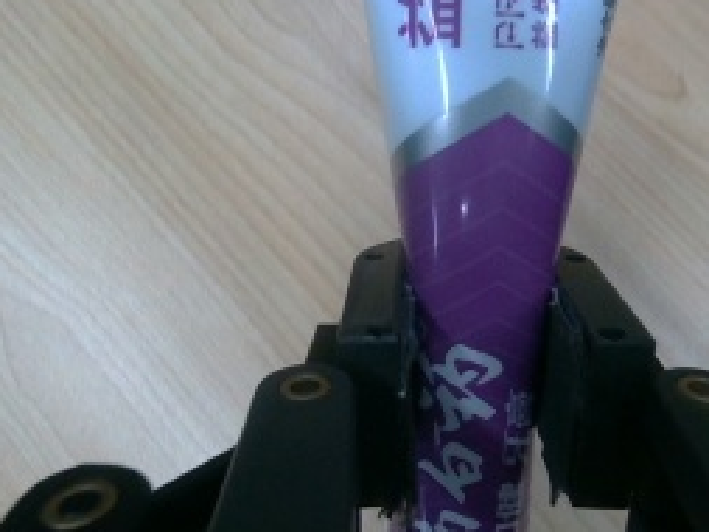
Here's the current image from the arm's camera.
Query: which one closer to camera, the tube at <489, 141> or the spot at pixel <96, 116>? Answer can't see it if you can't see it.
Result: tube at <489, 141>
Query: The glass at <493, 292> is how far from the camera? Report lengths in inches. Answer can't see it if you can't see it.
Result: can't see it
